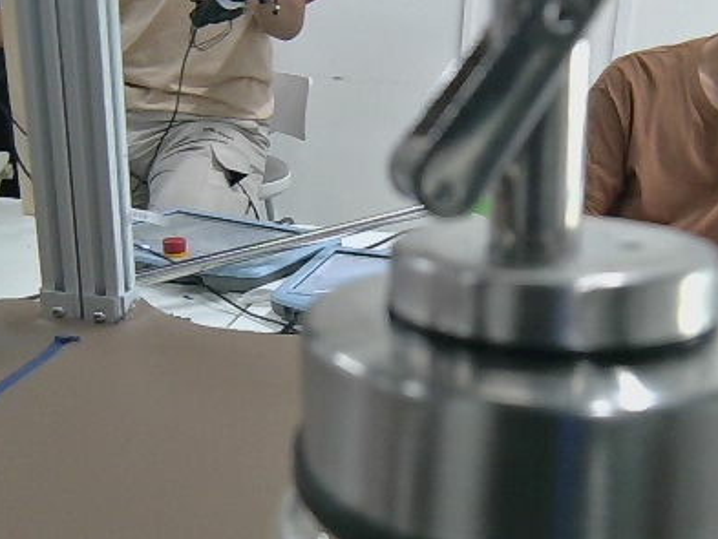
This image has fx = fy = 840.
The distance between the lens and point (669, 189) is one hundred forty-one centimetres.
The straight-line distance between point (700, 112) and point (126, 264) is one hundred nine centimetres.
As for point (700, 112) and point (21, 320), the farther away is point (700, 112).
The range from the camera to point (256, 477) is forty-seven centimetres.
